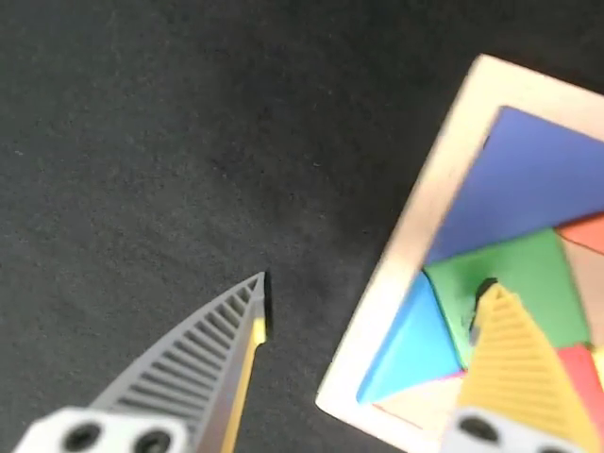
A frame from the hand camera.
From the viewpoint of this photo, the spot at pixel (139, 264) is 17.9 cm away.
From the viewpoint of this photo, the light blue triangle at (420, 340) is 15.2 cm away.
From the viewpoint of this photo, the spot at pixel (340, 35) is 14.2 cm away.
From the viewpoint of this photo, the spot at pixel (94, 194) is 18.0 cm away.
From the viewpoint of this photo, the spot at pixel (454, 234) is 14.4 cm away.
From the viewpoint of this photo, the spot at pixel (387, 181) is 14.5 cm away.
